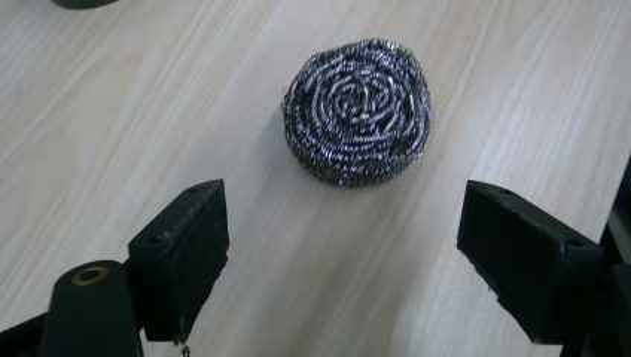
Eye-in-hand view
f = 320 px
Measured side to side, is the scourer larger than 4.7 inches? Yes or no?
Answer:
No.
